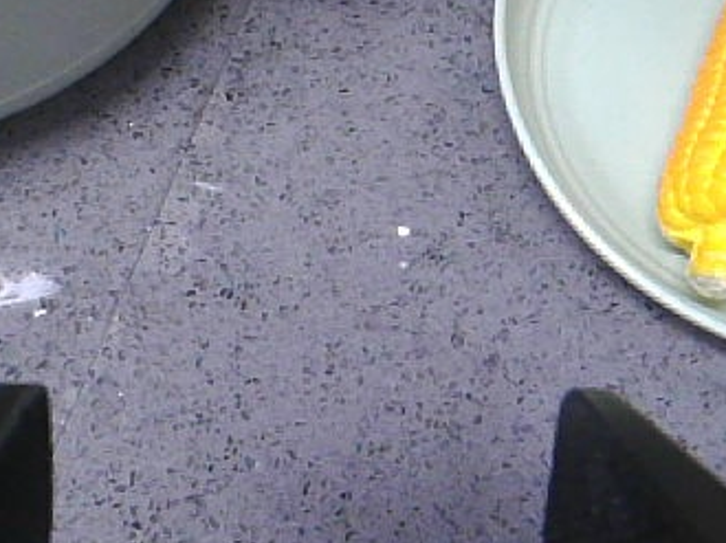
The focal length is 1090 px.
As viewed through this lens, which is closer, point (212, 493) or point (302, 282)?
point (212, 493)

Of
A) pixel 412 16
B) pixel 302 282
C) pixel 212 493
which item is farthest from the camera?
pixel 412 16

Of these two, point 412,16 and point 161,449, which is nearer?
point 161,449

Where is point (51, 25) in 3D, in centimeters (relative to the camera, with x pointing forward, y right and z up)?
(28.2, -8.2, 6.5)

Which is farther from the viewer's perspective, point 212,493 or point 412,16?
point 412,16

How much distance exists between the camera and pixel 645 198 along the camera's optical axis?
338 mm

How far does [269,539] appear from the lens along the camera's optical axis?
303mm

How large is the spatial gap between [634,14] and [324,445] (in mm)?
174

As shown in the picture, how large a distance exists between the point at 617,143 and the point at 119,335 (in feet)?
0.536

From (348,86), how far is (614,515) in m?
0.263

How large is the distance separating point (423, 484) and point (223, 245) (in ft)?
0.301

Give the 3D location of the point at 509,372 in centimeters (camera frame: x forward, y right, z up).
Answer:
(32.5, 4.3, -2.9)

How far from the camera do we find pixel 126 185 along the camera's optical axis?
0.334 metres

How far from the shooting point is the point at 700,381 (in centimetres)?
32.8

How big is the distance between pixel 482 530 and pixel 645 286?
0.266ft

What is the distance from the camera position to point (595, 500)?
10.8 cm

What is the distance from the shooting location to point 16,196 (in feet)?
1.082

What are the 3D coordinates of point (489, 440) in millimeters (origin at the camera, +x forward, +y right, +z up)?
(317, 36, -48)

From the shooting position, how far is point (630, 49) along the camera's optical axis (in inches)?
14.03

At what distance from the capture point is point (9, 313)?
1.043ft

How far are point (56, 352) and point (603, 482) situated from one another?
23.7 cm

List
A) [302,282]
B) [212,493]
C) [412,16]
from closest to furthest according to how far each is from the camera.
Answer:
[212,493]
[302,282]
[412,16]

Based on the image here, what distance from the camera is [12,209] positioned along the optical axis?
0.328 metres
